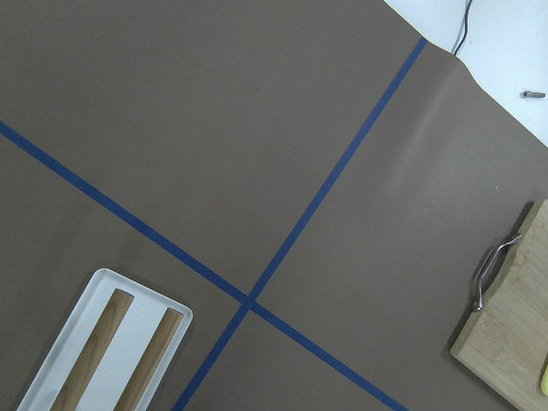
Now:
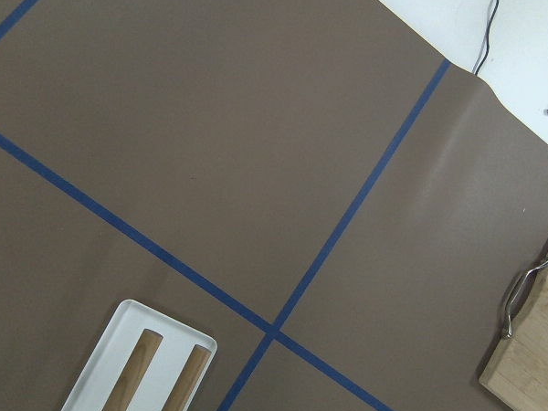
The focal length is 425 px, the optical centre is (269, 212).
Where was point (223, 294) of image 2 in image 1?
[199, 265]
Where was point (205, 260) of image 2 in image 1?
[181, 231]
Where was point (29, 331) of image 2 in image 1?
[4, 299]
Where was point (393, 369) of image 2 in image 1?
[366, 340]
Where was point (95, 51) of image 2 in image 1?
[71, 21]
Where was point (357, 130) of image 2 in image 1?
[334, 105]
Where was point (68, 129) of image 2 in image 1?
[44, 98]
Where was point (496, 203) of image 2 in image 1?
[469, 180]
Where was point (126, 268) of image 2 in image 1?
[102, 237]
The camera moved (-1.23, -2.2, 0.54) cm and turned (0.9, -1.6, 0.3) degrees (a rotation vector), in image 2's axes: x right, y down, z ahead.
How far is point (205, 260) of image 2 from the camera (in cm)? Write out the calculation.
Same point in image 1: (181, 231)
Lens distortion: small
With the camera's turn undone = (181, 231) rotated by (-0.9, 1.6, -0.3) degrees = (193, 238)
Disparity in y = 238 - 260 = -22 px
Pixels from centre = 238 - 212 = 26 px
Depth = (focal length * move down - pixels from centre * move ahead) / disparity = (425 * (-2.2) - 26 * 0.54) / (-22) = (-935 - 14.04) / (-22) = -949.04 / (-22) = 43.1 cm
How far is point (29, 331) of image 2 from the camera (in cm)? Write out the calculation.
Same point in image 1: (4, 299)
Lens distortion: small
With the camera's turn undone = (4, 299) rotated by (-0.9, 1.6, -0.3) degrees = (20, 306)
Disparity in y = 306 - 331 = -25 px
Pixels from centre = 306 - 212 = 94 px
Depth = (focal length * move down - pixels from centre * move ahead) / disparity = (425 * (-2.2) - 94 * 0.54) / (-25) = (-935 - 50.76) / (-25) = -985.76 / (-25) = 39.4 cm
